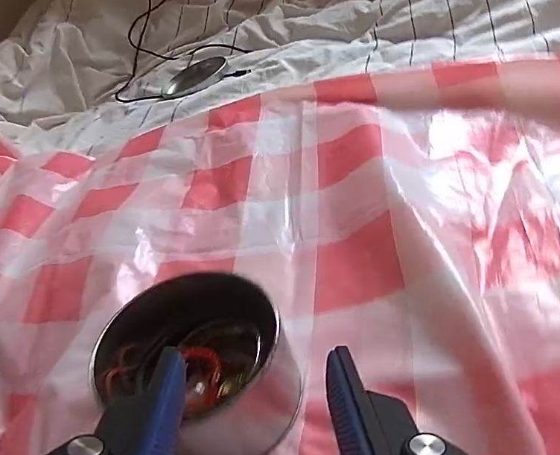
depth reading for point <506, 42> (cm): 47
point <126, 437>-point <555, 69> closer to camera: point <126, 437>
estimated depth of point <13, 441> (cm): 24
